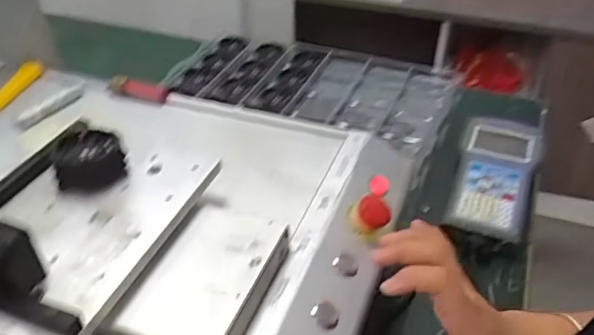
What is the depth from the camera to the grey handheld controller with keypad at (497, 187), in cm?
65.9
